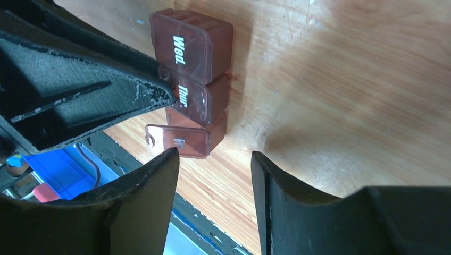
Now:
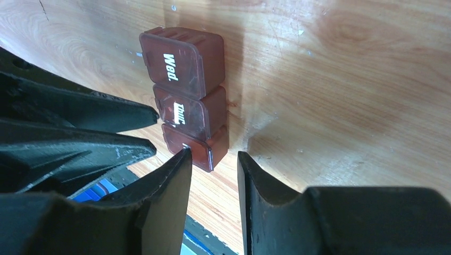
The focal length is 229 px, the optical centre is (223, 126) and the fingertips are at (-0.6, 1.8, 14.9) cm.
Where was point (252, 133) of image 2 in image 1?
[251, 109]
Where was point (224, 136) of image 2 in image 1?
[224, 118]
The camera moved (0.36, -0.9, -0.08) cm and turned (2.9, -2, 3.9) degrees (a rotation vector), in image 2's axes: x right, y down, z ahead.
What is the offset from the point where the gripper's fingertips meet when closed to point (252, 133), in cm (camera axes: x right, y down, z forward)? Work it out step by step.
In image 1: (251, 109)
Lens distortion: small
Corrected for the turn = (251, 109) rotated by (-2.9, 2, -3.9) degrees = (258, 118)
Disparity in y = 118 - 133 = -15 px
Pixels from centre = 118 - 126 = -8 px
Depth = (focal length * move down - pixels from centre * move ahead) / disparity = (229 * (-0.9) - (-8) * (-0.08)) / (-15) = (-206.1 - 0.64) / (-15) = -206.74 / (-15) = 13.8 cm
Right of the camera = (x - centre x) * depth / focal length = (252 - 223) * 13.8 / 229 = 1.7 cm
Down from the camera = (y - centre y) * depth / focal length = (133 - 126) * 13.8 / 229 = 0.4 cm
Offset = (right, down, depth) - fingertips = (1.7, 0.4, 13.8) - (-0.6, 1.8, 14.9) = (2.3, -1.4, -1.1) cm
Is that point where the fingertips would close? maybe
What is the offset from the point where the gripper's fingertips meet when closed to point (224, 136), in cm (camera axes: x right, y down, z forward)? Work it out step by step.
In image 1: (224, 118)
Lens distortion: small
Corrected for the turn = (224, 118) rotated by (-2.9, 2, -3.9) degrees = (232, 129)
Disparity in x = 232 - 224 = 8 px, too small to triangulate
Estimated depth ~ 14.2 cm
Right of the camera = (x - centre x) * depth / focal length = (224 - 223) * 14.2 / 229 = 0.1 cm
Down from the camera = (y - centre y) * depth / focal length = (136 - 126) * 14.2 / 229 = 0.6 cm
Offset = (right, down, depth) - fingertips = (0.1, 0.6, 14.2) - (-0.6, 1.8, 14.9) = (0.7, -1.2, -0.7) cm
Is that point where the fingertips would close? maybe
